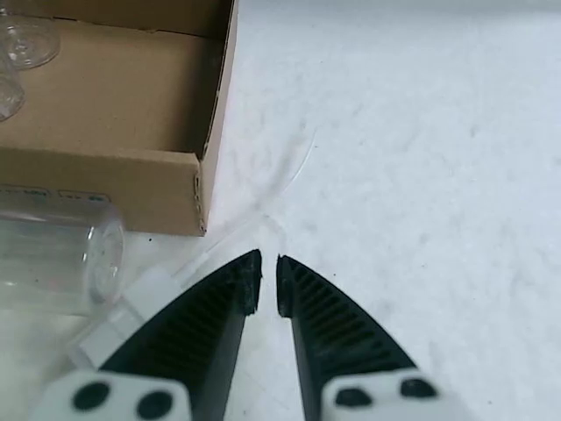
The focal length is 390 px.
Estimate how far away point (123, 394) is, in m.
0.072
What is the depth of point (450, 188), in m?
0.218
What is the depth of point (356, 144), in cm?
22.7
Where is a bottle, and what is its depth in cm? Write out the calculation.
Location: (52, 263)
Edges: (55, 312), (63, 197)
Size in the image = sqrt((63 - 55)^2 + (312 - 197)^2) = 115 px
Real size ≈ 4.2 cm
Distance = focal length * real size / size in the image = 390 * 4.2 / 115 = 14.2 cm
